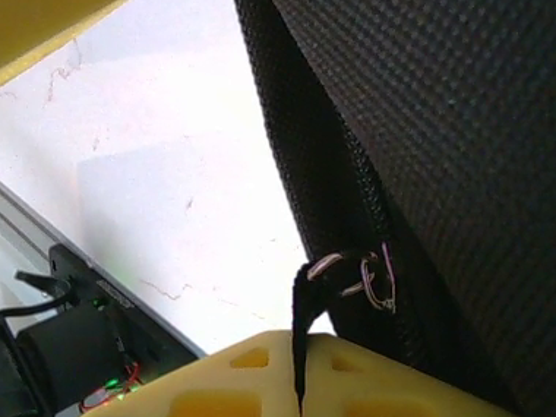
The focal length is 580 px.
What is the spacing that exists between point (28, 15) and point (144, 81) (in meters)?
0.272

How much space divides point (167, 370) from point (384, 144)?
1.181ft

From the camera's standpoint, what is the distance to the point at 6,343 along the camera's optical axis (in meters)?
0.374

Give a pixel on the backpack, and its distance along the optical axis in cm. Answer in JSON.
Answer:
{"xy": [533, 24], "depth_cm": 4.9}

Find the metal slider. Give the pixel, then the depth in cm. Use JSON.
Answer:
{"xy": [366, 280], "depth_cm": 9.2}

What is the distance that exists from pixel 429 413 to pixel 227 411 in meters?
0.025

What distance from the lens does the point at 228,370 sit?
3.12 inches

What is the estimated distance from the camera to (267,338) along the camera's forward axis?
8.9cm

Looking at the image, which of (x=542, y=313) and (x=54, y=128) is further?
(x=54, y=128)

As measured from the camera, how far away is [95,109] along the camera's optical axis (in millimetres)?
379

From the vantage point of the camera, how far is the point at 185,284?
1.180 ft

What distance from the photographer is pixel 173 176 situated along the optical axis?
33.3cm

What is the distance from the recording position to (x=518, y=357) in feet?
0.188

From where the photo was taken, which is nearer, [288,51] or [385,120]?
[385,120]

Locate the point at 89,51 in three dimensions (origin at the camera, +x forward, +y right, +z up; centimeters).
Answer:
(36.2, -12.1, 10.0)

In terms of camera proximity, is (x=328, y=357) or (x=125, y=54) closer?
(x=328, y=357)

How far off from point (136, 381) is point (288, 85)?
0.377 metres

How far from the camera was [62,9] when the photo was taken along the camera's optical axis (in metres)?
0.067

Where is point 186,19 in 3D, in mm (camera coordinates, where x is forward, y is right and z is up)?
(282, -46, 95)
